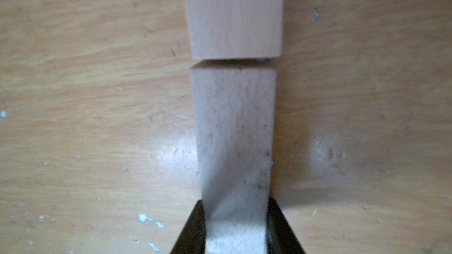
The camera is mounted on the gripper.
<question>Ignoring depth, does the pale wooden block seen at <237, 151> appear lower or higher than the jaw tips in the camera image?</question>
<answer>higher</answer>
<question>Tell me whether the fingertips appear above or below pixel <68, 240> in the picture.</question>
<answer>above</answer>
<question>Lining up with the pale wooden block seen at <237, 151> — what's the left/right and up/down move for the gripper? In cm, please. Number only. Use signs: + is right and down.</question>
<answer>(+0.2, -4.2)</answer>
